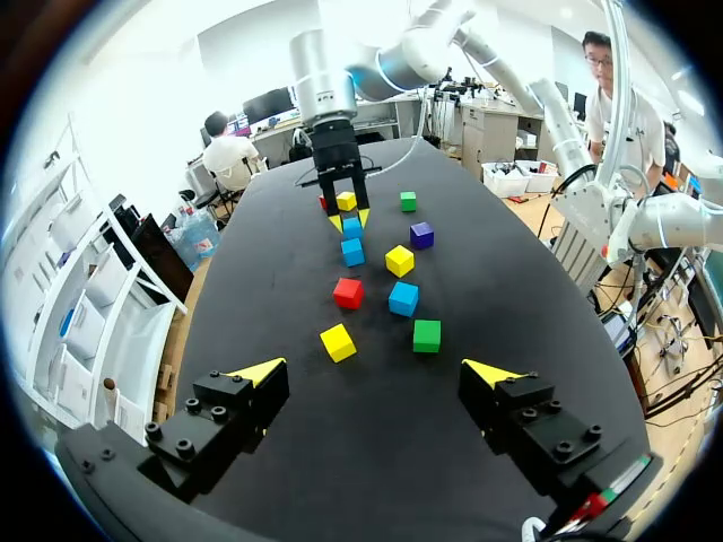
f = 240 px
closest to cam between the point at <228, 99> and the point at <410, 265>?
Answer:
point at <410, 265>
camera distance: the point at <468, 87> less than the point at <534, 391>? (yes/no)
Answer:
No
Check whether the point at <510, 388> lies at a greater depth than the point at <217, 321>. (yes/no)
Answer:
No
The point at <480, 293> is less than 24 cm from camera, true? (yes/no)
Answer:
No
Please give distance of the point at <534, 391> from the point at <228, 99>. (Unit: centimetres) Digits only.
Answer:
370.2
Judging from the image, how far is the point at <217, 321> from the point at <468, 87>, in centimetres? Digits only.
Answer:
248.6
